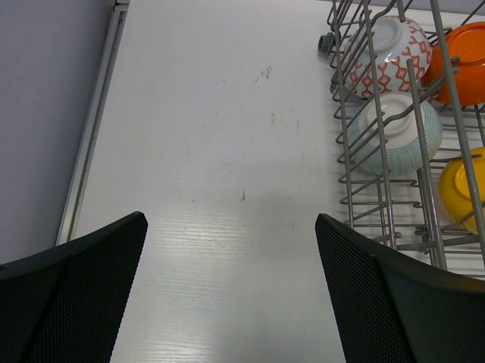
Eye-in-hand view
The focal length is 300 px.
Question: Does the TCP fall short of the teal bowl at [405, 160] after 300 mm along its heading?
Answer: No.

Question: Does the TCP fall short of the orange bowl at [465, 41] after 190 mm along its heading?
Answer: Yes.

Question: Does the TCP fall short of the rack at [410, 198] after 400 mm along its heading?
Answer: No.

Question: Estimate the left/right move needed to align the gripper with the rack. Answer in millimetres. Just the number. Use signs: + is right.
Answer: 241

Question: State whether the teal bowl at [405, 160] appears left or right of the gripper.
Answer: right

